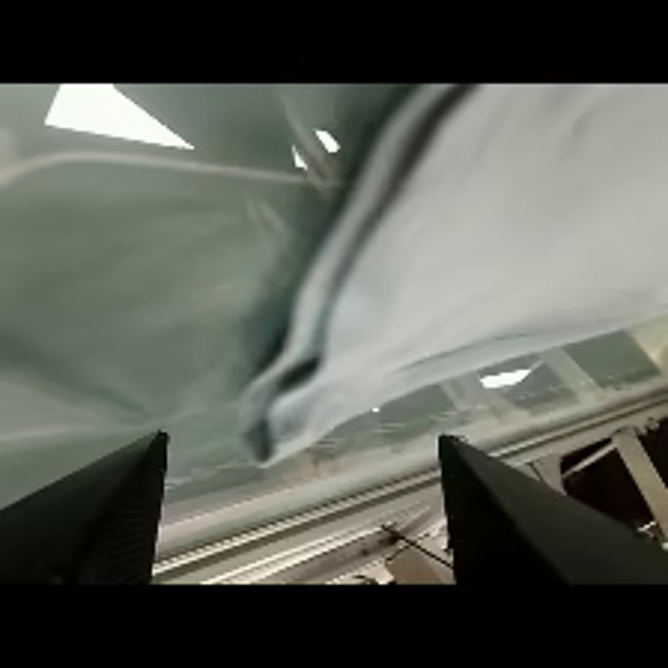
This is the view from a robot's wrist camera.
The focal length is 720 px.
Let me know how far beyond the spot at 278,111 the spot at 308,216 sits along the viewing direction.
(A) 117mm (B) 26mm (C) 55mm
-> B
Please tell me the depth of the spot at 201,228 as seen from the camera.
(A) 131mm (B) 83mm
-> A
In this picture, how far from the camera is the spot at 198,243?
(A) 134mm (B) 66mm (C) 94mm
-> A
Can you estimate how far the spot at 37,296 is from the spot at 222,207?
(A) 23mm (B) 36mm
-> B
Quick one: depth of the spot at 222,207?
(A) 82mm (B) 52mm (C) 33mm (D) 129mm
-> D
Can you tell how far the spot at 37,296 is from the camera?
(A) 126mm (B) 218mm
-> A
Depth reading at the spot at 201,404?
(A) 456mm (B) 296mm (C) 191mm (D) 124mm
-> C
